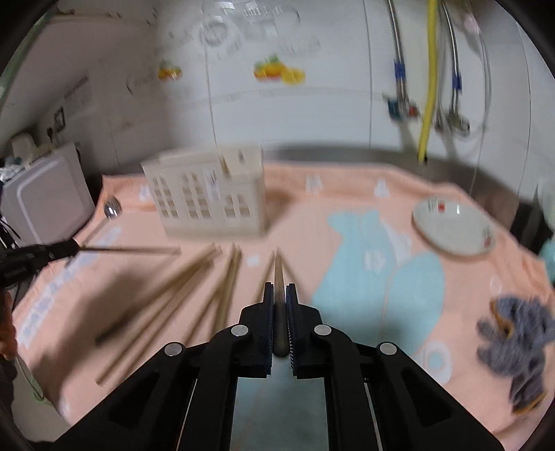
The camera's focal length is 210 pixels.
Query: How far off is pixel (306, 153) from whoever took this picture?
[a] 39 centimetres
[b] 22 centimetres
[c] 123 centimetres
[d] 70 centimetres
Result: a
Query: Find the depth of pixel (363, 134).
[a] 37 centimetres
[b] 59 centimetres
[c] 93 centimetres
Result: a
Query: Please tell me the depth of pixel (207, 128) as seen from the camera.
[a] 70 centimetres
[b] 23 centimetres
[c] 13 centimetres
[d] 40 centimetres
Result: d
Query: Can you tell how far pixel (258, 292) is from the camera?
[a] 25 centimetres
[b] 5 centimetres
[c] 11 centimetres
Result: a
Query: Which is the closer of the two, pixel (244, 393) or pixel (142, 264)?
[a] pixel (244, 393)
[b] pixel (142, 264)
Result: a
